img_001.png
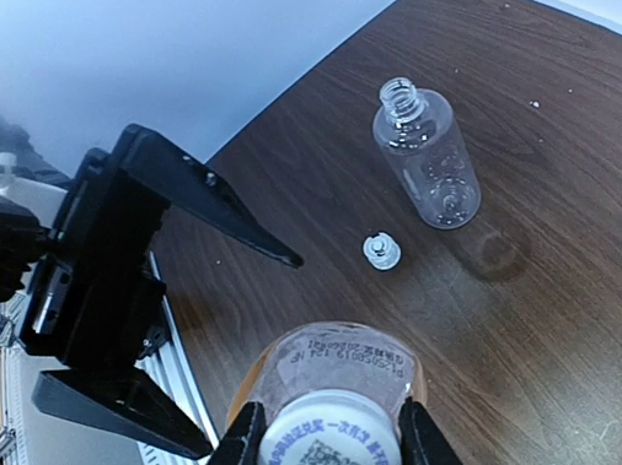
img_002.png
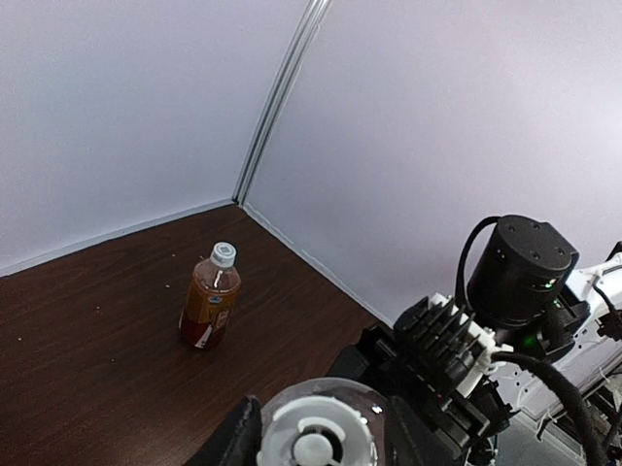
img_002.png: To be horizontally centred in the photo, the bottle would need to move right.
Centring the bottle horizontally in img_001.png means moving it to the left.
